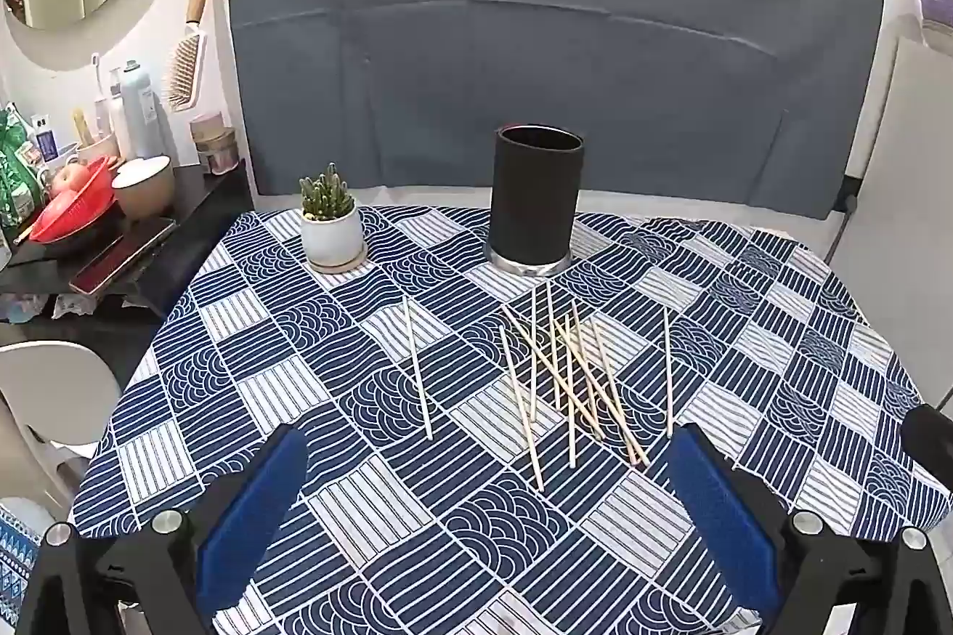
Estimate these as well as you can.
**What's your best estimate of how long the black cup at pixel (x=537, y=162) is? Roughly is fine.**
roughly 8 in

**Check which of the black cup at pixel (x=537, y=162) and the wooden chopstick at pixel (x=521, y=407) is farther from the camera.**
the black cup

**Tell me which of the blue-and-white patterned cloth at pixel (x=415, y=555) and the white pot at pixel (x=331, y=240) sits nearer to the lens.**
the blue-and-white patterned cloth

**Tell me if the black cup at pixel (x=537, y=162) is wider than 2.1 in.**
yes

